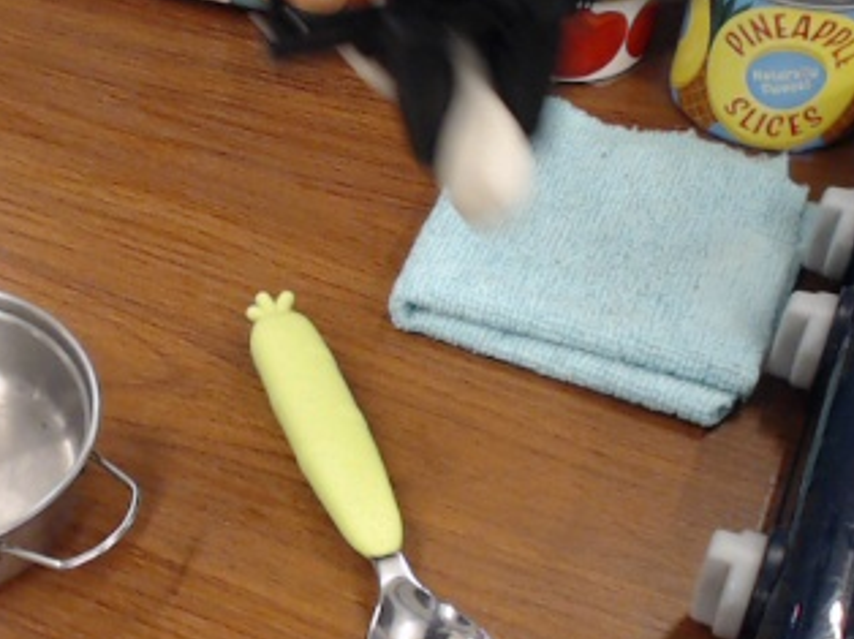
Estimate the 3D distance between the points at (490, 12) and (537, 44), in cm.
1.4
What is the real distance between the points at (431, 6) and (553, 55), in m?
0.03
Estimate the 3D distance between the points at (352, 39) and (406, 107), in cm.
2.2
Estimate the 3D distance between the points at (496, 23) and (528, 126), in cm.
3.0
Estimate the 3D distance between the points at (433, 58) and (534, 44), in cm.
2.5
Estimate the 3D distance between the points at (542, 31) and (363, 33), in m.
0.04
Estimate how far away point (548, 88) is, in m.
0.41
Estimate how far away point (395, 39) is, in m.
0.40
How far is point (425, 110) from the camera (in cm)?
41.3
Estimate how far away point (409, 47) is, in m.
0.40
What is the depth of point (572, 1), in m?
0.40
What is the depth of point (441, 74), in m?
0.41
